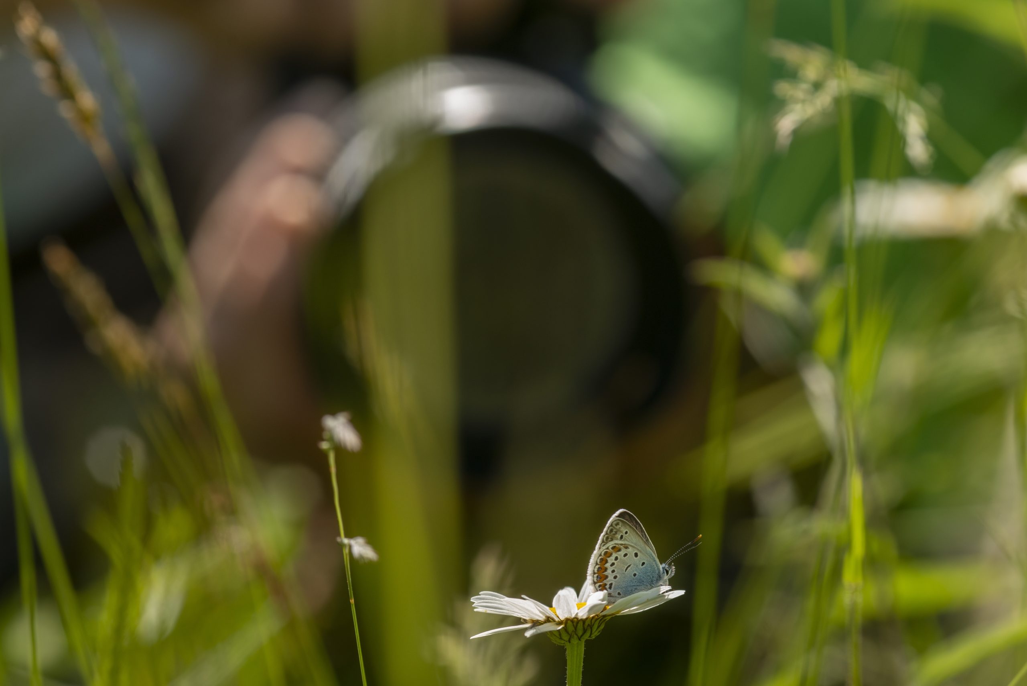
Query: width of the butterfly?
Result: roughly 1.8 centimeters
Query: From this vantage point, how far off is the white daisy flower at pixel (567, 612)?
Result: roughly 19.7 centimeters
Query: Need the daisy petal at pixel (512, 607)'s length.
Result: roughly 1.4 centimeters
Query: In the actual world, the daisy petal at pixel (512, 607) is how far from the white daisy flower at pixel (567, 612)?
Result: roughly 1.2 centimeters
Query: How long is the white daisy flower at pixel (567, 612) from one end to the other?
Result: roughly 3.7 centimeters
